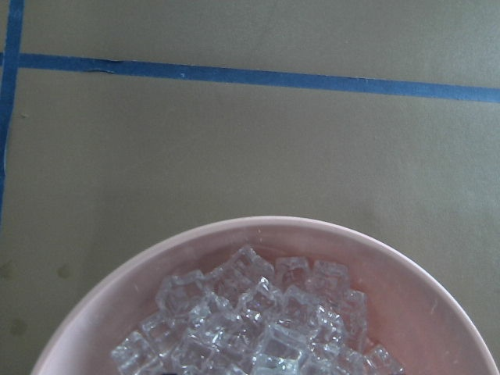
narrower than 3 cm, the ice at (292, 269)? Yep
Say the depth of the bowl. Tell me briefly. About 17.9 cm.
What distance separates the ice at (292, 269) from the bowl at (417, 320)? Answer in a sentence. My estimate is 6.7 cm.
